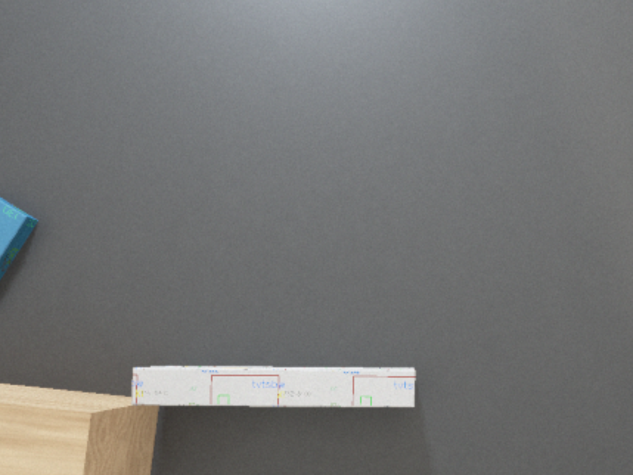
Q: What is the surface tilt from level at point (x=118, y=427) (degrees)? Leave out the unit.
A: 90
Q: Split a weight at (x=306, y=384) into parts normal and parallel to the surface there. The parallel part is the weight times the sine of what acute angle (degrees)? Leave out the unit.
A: 0
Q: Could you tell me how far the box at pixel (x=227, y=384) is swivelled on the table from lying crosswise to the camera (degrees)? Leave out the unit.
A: 1
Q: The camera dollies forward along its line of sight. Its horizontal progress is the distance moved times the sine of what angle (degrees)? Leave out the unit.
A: 9
